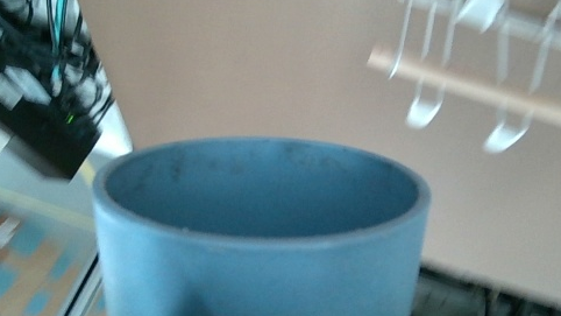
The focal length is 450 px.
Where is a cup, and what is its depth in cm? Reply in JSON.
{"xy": [260, 257], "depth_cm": 9.1}
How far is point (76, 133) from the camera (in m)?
0.854
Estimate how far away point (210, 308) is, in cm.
9.4
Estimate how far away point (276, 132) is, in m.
0.719
